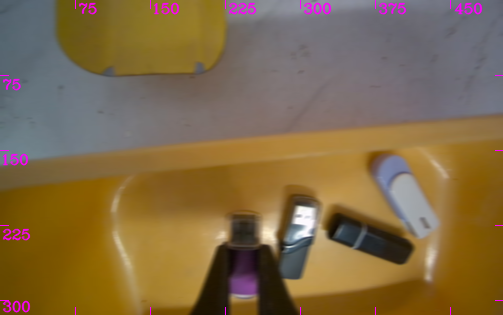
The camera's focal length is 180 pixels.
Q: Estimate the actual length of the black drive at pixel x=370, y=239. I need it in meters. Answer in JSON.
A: {"estimate_m": 0.057}
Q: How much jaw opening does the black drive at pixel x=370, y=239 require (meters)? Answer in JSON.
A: {"estimate_m": 0.017}
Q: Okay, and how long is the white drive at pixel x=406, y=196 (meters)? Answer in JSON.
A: {"estimate_m": 0.059}
